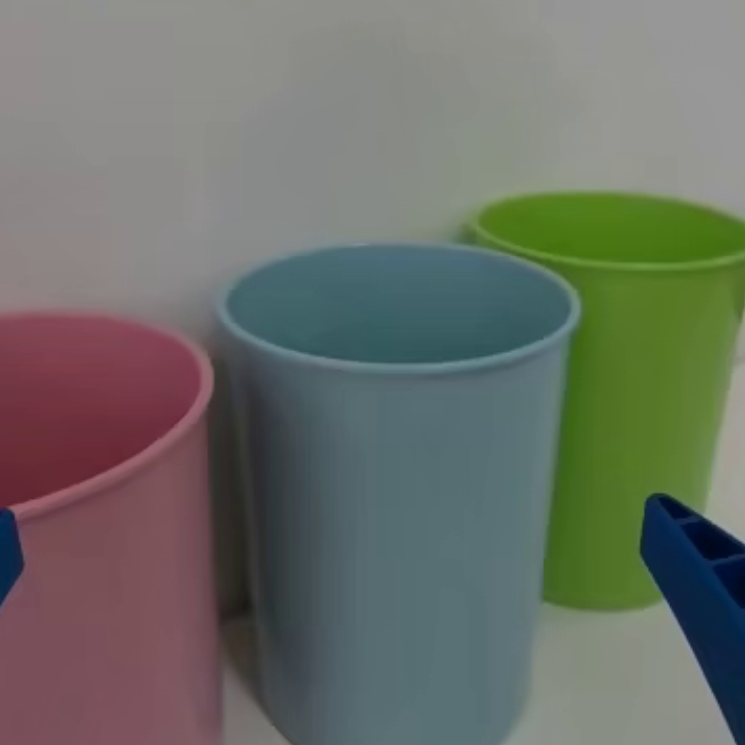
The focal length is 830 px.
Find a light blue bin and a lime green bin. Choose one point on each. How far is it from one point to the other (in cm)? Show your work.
Light blue bin: pixel (393, 500), depth ≈ 33.6 cm
Lime green bin: pixel (626, 385), depth ≈ 44.3 cm
Offset in the image plane ≈ 13.7 cm
Depth offset = 44.3 − 33.6 = 10.7 cm
Distance = √(offset in the image plane² + depth offset²) = √(13.7² + 10.7²) = 17.4 cm
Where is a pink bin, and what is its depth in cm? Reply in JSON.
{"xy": [28, 605], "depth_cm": 24.5}
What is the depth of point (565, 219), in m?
0.56
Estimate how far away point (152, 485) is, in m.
0.26
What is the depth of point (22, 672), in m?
0.25
